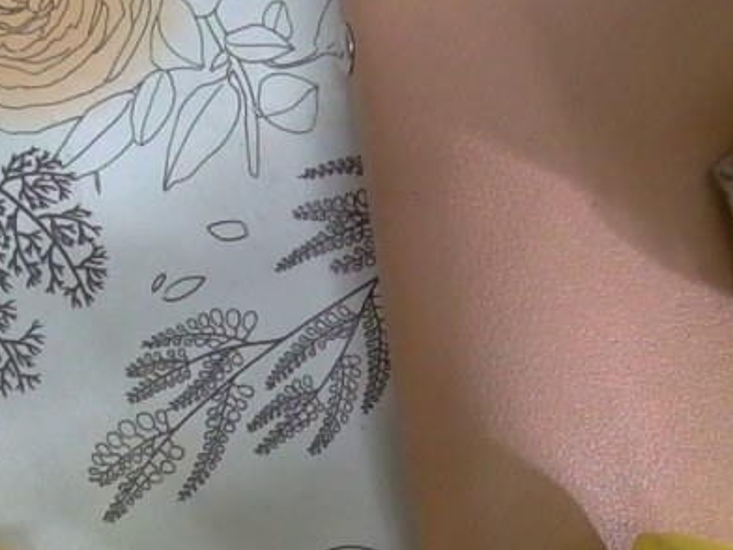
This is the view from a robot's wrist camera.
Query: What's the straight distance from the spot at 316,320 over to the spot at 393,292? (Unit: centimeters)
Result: 1.3 cm
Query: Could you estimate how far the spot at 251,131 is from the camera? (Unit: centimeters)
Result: Somewhere near 10.5 cm.
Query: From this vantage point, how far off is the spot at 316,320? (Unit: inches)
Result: About 4.1 in.
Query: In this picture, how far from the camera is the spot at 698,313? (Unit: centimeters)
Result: It's 9.7 cm away.
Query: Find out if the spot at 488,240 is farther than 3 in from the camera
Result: Yes.
